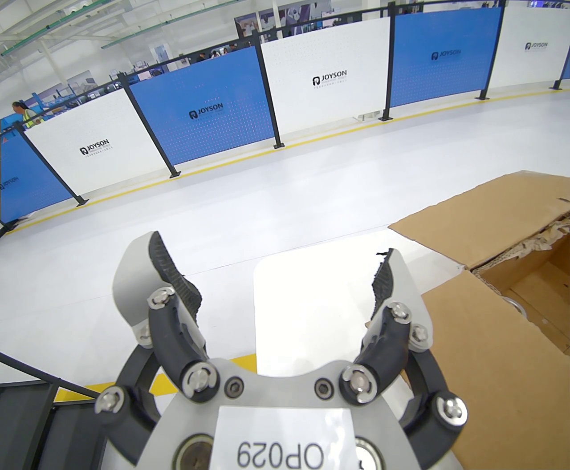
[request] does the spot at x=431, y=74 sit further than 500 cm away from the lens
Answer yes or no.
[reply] No
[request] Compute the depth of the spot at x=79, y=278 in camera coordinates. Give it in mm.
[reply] 1607 mm
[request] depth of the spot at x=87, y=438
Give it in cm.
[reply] 75.6 cm
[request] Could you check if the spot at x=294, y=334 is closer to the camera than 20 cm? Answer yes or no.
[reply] No
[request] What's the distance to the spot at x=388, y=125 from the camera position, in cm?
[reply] 258.5 cm
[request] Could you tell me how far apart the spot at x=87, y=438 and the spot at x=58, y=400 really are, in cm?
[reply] 41.2 cm
